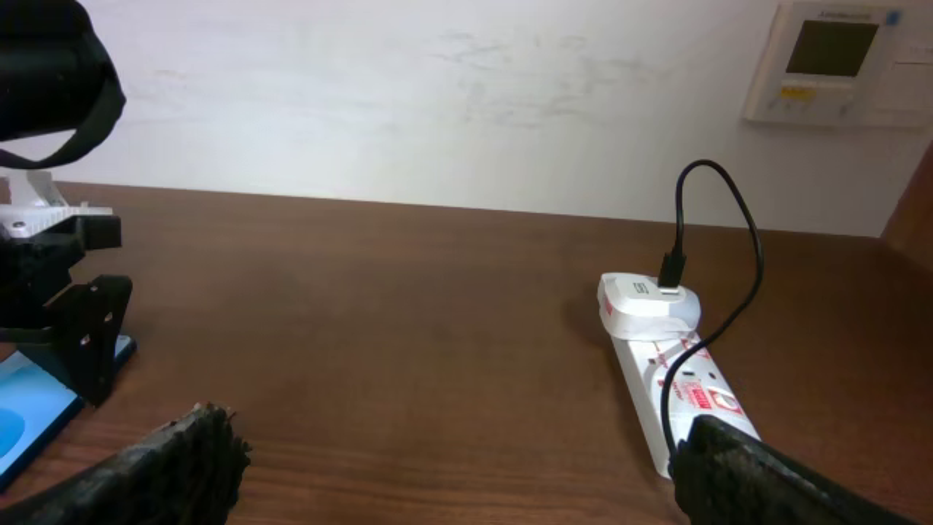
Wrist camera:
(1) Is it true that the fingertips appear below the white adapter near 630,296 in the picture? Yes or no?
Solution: Yes.
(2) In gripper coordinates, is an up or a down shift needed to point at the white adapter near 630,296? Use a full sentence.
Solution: For pointing at the white adapter near 630,296, the required vertical shift in gripper coordinates is down.
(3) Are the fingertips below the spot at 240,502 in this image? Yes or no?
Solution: No.
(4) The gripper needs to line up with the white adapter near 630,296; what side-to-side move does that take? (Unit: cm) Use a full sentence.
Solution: Laterally, the white adapter near 630,296 lies away from the gripper tips by 12.4 centimetres right.
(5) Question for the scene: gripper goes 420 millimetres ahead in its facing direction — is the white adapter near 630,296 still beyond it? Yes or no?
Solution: No
